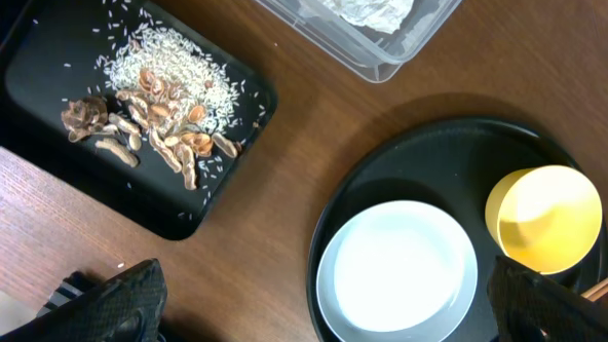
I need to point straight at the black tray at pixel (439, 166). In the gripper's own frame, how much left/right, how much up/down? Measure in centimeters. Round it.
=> To center the black tray at pixel (439, 166) on the tool axis, the gripper moves 13 centimeters to the right and 11 centimeters down.
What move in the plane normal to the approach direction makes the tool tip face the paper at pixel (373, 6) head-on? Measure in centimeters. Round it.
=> That's 4 centimeters to the right and 6 centimeters up.
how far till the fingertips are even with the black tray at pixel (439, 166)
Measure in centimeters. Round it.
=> 27 centimeters from the fingertips.
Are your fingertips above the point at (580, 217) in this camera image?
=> No.
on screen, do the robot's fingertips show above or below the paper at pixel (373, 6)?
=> The robot's fingertips appear below the paper at pixel (373, 6) in the 2D image.
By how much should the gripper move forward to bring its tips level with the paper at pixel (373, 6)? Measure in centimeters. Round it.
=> Estimated 31 centimeters.
